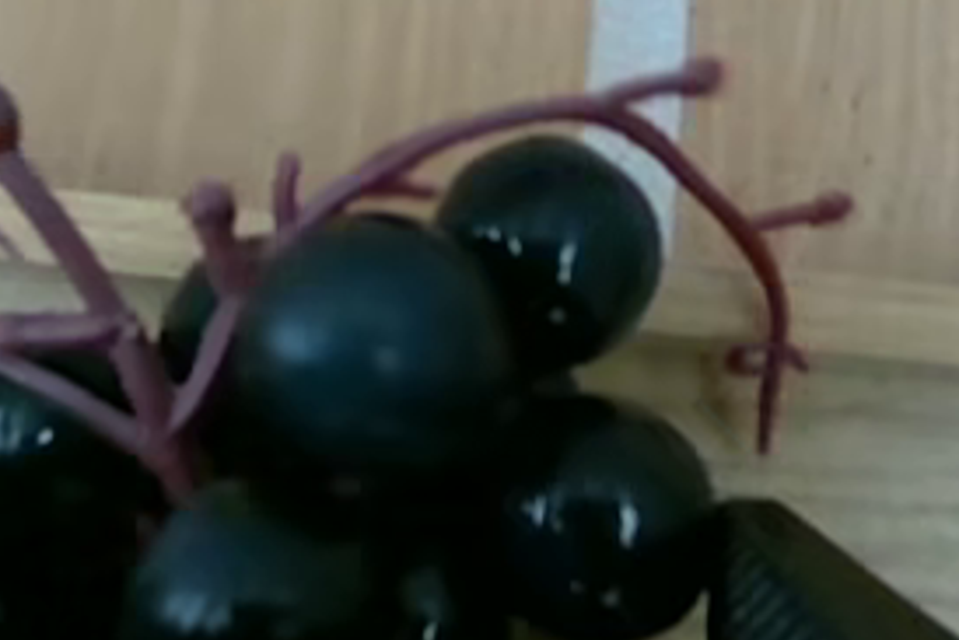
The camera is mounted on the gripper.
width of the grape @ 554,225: 1.4 centimeters
